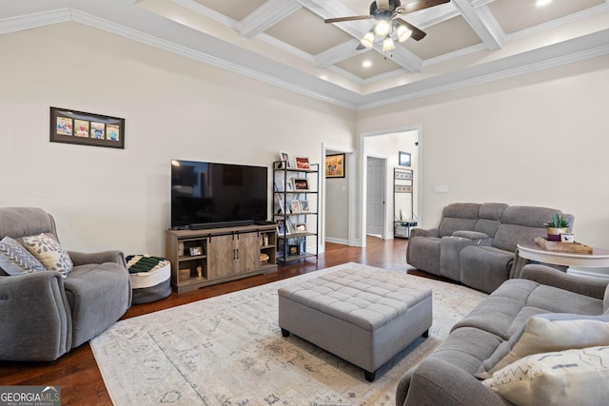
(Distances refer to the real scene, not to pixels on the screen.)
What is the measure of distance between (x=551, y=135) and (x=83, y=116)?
6019 millimetres

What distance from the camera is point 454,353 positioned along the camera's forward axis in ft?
4.17

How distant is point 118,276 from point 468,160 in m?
5.17

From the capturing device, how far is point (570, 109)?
4.07 metres

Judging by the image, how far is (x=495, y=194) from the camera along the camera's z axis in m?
4.68

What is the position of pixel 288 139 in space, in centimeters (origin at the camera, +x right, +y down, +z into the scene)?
(-28, -114, 529)

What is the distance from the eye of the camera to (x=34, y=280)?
196 cm

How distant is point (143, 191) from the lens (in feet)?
12.0

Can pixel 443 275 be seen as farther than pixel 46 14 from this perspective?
Yes

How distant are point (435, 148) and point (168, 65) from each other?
447cm

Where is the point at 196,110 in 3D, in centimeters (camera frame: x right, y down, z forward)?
(-150, -128, 411)

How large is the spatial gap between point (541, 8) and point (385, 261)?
395 cm

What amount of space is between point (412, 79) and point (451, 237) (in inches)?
110

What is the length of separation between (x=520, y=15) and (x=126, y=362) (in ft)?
17.6

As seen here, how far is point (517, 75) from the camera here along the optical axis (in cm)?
448

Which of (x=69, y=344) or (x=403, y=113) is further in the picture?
(x=403, y=113)

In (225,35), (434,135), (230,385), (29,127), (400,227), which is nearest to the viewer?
(230,385)

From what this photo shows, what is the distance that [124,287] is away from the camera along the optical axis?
2.65 meters

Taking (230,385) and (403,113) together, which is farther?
(403,113)

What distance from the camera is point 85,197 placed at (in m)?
3.25

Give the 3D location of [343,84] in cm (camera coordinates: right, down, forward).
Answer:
(70, -217, 539)

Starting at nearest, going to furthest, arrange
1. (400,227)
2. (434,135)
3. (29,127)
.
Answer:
(29,127) → (434,135) → (400,227)

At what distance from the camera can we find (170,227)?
150 inches
